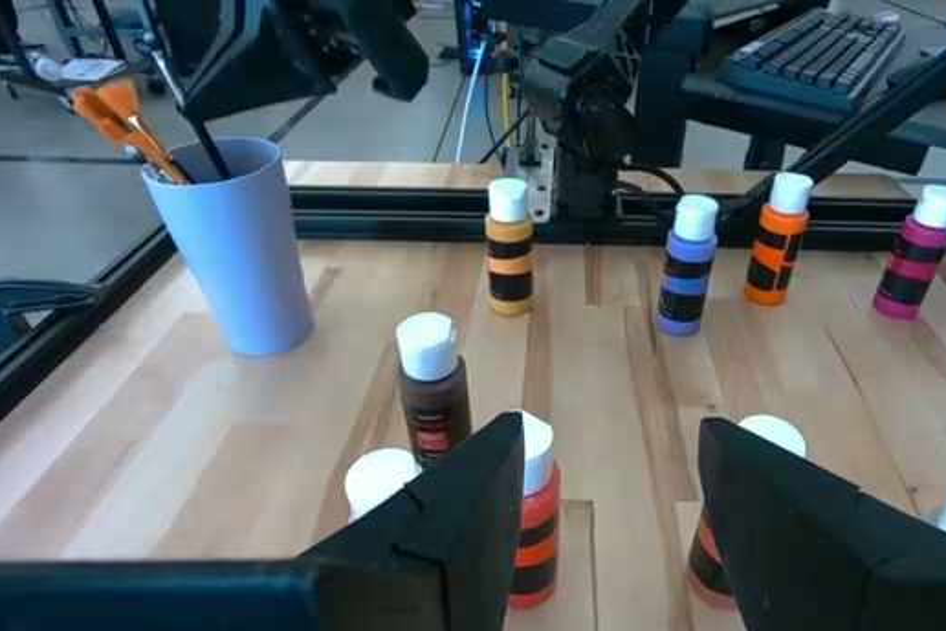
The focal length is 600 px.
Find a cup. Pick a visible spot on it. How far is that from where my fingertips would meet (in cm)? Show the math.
Where the fingertips would meet: pixel (614, 439), depth ≈ 11.0 cm
Cup: pixel (226, 217), depth ≈ 33.8 cm
Ahead = object depth − fingertip depth = 33.8 − 11.0 = 22.8 cm
Right of the fingertips ≈ -20.1 cm
Down from the fingertips ≈ -8.7 cm
Straight-line distance = √(ahead² + right² + down²) = √(22.8² + (-20.1)² + (-8.7)²) = 31.6 cm
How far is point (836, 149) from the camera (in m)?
0.490
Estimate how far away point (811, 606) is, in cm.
6.8
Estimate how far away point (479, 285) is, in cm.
48.4
